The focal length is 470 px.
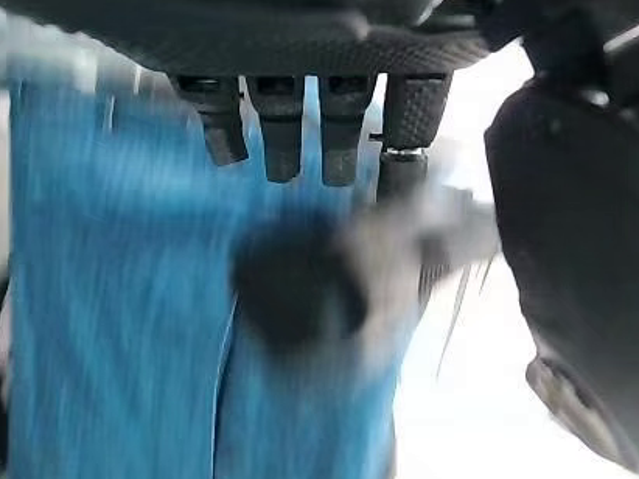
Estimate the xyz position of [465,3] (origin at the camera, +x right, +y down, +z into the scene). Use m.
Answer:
(0.019, -0.030, 0.060)

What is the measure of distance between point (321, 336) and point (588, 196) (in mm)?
106

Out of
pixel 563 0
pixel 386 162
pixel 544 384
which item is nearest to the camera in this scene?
pixel 563 0

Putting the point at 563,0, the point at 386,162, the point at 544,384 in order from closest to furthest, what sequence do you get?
1. the point at 563,0
2. the point at 544,384
3. the point at 386,162

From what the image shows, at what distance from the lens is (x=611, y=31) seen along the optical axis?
0.056 m

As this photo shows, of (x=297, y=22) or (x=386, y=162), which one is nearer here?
(x=297, y=22)

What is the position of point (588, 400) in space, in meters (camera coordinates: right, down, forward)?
(0.050, 0.030, 0.087)

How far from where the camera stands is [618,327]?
0.071 metres

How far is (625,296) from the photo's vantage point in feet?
0.219

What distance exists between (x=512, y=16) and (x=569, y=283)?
4.2cm

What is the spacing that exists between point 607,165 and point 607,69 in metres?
0.012

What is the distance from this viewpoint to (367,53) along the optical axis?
6.8 cm

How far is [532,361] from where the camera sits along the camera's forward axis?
102 mm

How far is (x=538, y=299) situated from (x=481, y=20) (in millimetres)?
50

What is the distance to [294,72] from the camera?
0.078 meters

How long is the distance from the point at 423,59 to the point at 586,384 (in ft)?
0.210

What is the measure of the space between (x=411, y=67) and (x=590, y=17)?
0.027 m

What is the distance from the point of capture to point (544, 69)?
64 millimetres

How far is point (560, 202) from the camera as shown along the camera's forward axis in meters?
0.069

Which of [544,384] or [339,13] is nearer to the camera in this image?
[339,13]

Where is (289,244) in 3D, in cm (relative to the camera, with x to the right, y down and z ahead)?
(-1.0, 0.2, 16.1)

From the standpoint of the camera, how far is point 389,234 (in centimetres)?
16.2
